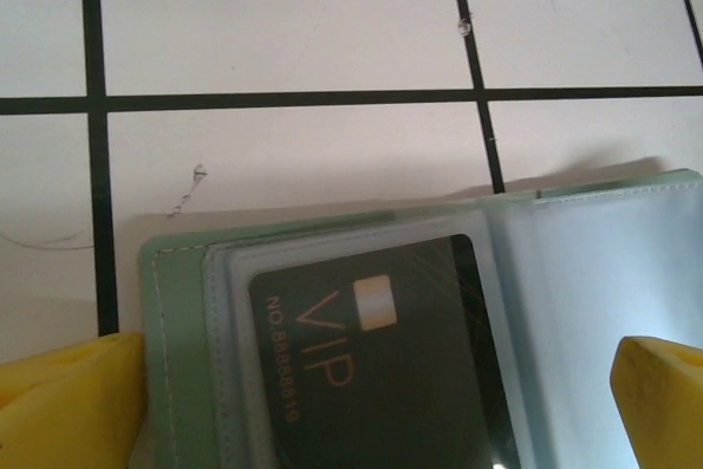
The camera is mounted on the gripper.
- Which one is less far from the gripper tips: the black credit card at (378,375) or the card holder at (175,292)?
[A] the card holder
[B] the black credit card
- B
